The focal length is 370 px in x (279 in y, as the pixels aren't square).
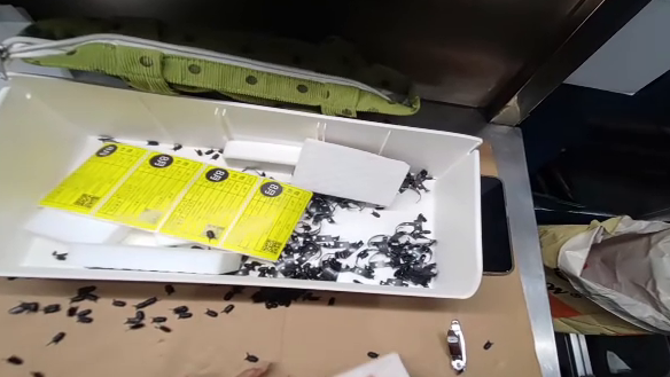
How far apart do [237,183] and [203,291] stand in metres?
0.127

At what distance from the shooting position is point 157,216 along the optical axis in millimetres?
343

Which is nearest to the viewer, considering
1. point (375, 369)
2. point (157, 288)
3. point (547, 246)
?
point (375, 369)

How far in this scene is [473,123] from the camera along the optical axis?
0.473 meters

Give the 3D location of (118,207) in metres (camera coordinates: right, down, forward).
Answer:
(-0.173, 0.022, 0.346)

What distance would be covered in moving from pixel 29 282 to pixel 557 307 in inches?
34.54

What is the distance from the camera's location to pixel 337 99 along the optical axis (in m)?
0.313

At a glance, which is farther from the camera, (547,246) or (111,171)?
(547,246)

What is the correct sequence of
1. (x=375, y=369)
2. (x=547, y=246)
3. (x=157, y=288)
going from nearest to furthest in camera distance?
(x=375, y=369) → (x=157, y=288) → (x=547, y=246)

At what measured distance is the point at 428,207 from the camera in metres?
0.386

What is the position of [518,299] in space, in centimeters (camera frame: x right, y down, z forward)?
(18.7, 15.0, 34.6)

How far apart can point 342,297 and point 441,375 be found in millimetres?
125

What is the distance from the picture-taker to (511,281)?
1.168 ft

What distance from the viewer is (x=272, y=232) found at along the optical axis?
0.344 meters

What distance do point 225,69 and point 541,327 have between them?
41.2cm

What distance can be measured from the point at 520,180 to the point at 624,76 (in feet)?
0.682

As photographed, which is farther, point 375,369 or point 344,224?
point 344,224

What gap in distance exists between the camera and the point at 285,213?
1.154 feet

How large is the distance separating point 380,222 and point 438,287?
102 millimetres

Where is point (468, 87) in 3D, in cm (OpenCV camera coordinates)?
(16.6, -16.4, 44.8)

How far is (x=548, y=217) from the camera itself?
108.2cm

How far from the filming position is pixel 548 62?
372 millimetres

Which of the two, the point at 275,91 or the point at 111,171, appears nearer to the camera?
the point at 275,91
